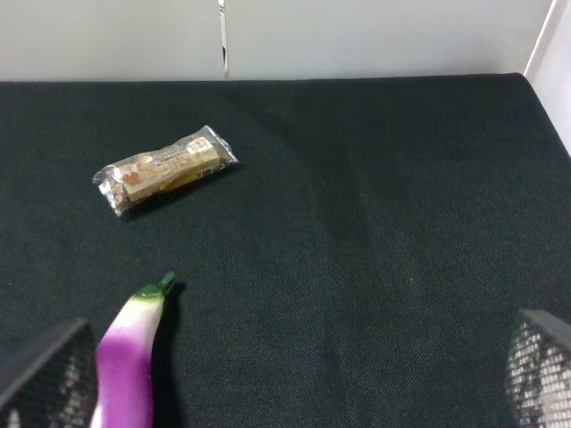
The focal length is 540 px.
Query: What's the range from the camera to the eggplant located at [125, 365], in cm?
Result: 35.5
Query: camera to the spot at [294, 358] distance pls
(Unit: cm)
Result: 40.6
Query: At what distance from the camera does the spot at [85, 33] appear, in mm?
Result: 601
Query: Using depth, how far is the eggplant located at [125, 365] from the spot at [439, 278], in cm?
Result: 25.9
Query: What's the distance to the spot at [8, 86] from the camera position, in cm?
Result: 61.5
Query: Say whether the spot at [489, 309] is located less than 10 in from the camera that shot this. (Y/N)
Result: N
